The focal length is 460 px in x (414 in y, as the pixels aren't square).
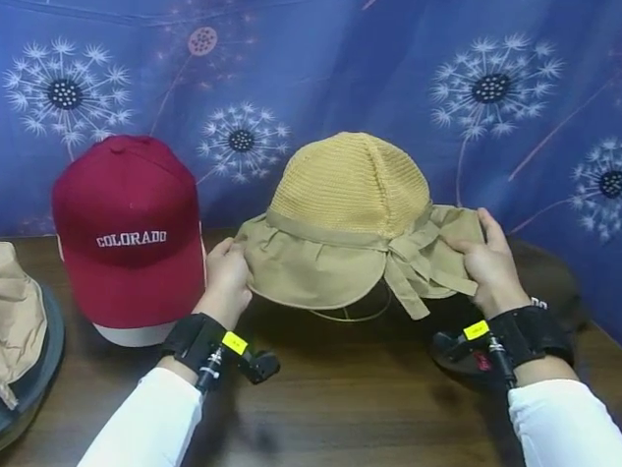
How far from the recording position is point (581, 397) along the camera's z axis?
44.9cm

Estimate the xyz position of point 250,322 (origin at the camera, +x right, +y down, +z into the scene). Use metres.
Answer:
(-0.083, 0.135, 0.632)

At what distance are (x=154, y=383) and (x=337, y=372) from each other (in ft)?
0.87

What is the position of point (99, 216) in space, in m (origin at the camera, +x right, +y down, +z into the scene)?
(-0.223, -0.019, 0.453)

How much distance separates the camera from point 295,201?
55.1cm

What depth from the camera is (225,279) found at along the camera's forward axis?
0.50 meters

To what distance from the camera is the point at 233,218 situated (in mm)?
818

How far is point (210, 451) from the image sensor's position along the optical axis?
0.47 meters

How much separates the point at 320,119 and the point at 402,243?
28.3 cm

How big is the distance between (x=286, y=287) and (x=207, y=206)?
321 mm

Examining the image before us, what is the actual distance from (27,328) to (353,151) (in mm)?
453

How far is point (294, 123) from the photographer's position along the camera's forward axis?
2.350 ft

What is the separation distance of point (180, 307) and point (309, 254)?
6.39 inches

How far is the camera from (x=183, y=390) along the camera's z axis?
15.15 inches

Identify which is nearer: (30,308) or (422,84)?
(30,308)

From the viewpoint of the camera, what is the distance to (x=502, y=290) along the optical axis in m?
0.56

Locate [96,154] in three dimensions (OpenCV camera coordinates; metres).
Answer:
(-0.238, -0.099, 0.472)

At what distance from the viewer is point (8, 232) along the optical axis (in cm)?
69.7

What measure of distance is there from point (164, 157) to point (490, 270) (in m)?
0.39
